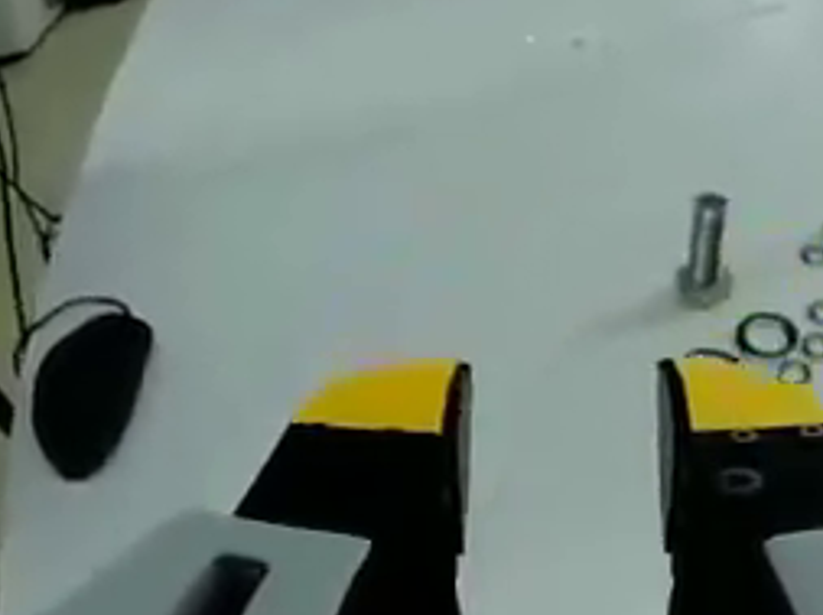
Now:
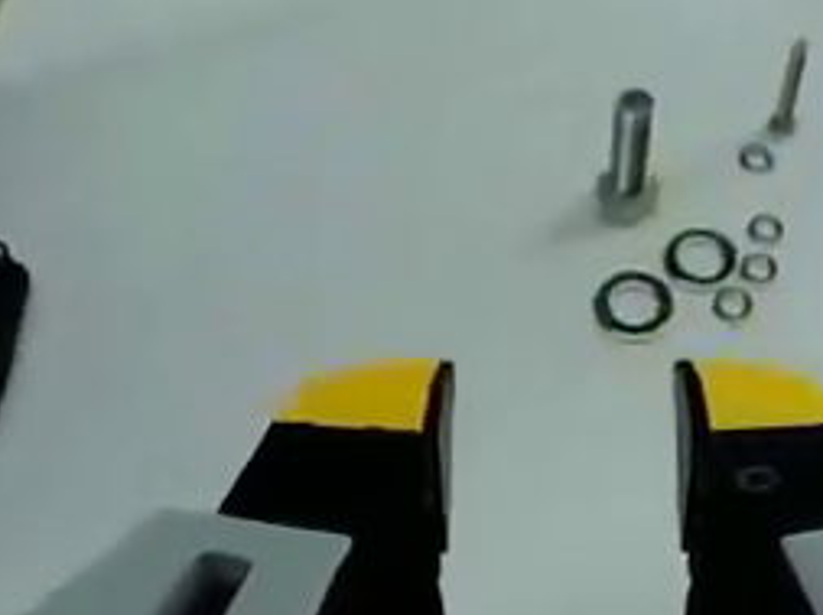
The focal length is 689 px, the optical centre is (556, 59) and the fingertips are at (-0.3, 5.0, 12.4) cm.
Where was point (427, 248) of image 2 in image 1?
[522, 328]
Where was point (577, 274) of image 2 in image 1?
[657, 350]
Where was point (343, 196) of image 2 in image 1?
[445, 283]
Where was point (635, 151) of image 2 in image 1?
[710, 246]
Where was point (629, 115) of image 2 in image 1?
[705, 213]
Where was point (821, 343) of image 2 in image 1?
out of view
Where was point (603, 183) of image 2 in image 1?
[681, 275]
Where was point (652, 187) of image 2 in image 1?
[725, 277]
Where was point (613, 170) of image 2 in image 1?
[690, 263]
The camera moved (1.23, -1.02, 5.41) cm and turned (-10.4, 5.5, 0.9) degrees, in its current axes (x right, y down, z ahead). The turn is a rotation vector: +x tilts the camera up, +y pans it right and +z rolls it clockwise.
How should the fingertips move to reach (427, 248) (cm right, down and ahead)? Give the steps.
In image 1: (522, 328)
Lens distortion: too large to triangulate
Depth ≈ 32.0 cm
Right of the camera ≈ -6.2 cm
Down from the camera ≈ 9.1 cm
Offset = (right, down, depth) − fingertips = (-6.2, 9.1, 32.0) − (-0.3, 5.0, 12.4) = (-5.9, 4.1, 19.6) cm
If I closed now, would that point be between the fingertips? no
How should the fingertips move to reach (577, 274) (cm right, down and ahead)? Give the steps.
In image 1: (657, 350)
Lens distortion: too large to triangulate
Depth ≈ 30.8 cm
Right of the camera ≈ 1.0 cm
Down from the camera ≈ 9.9 cm
Offset = (right, down, depth) − fingertips = (1.0, 9.9, 30.8) − (-0.3, 5.0, 12.4) = (1.3, 4.9, 18.4) cm
If I closed now, would that point be between the fingertips? no
